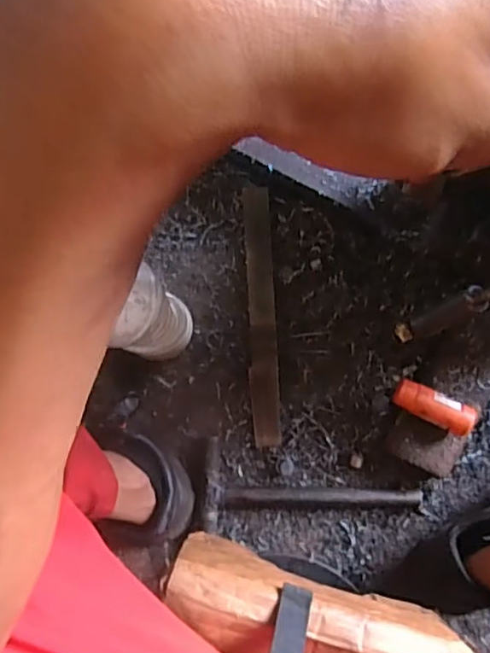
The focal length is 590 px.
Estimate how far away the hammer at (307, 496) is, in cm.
70.5
